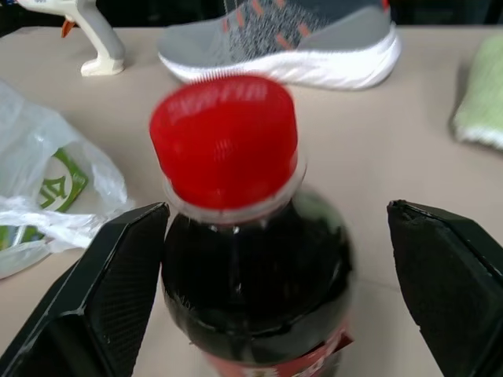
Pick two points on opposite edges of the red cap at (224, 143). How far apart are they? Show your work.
Real size ≈ 2.8 cm
Opposite edges: (158, 157), (296, 130)
Size in the image = √((296 - 158)² + (157 - 130)²) = 141 px
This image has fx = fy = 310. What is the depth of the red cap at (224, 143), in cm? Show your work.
Distance from the camera = focal length · real size / size in the image = 310 · 2.8 / 141 = 6.2 cm
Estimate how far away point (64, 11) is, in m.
0.369
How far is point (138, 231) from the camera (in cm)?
7.5
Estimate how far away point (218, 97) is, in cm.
6.1
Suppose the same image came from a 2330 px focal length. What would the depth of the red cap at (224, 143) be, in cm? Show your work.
Distance from the camera = focal length · real size / size in the image = 2330 · 2.8 / 141 = 46.3 cm
